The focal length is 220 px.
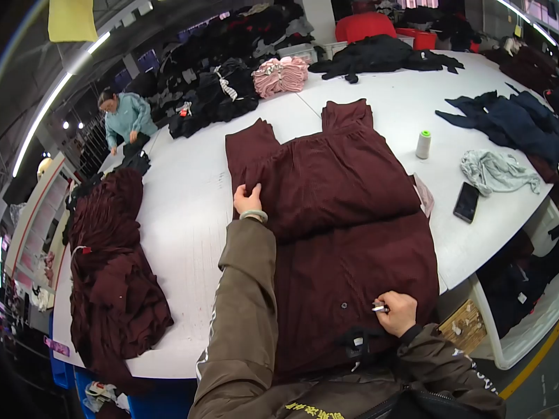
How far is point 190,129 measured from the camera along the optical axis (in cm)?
141.5

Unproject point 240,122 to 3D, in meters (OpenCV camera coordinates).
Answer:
(-0.255, -0.543, 1.262)

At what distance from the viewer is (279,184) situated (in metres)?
0.583

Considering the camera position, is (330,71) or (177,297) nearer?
(177,297)

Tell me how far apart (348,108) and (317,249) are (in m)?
0.719

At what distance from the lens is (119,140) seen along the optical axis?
191.1 centimetres

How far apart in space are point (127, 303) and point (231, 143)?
2.745ft

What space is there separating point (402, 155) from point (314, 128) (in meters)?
0.429

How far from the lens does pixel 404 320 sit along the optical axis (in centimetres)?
35.3

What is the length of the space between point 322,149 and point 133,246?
2.835 ft

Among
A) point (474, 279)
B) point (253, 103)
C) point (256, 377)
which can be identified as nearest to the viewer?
point (256, 377)

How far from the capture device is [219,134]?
4.131 ft

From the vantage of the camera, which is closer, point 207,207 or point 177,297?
point 177,297

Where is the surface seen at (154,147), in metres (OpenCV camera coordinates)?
(-1.107, -0.533, 1.595)

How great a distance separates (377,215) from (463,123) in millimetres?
822

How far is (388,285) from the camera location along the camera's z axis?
1.409ft

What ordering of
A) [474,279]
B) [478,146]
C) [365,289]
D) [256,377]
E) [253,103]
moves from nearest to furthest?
[256,377] < [365,289] < [474,279] < [478,146] < [253,103]

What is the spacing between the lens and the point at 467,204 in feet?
1.606

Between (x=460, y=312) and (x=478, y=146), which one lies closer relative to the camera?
(x=460, y=312)

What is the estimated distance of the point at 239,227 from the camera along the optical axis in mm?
463

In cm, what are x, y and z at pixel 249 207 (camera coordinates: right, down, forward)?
(-7.6, -0.6, 54.0)

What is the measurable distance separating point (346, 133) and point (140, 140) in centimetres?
215.7

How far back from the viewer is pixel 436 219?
52.4 centimetres
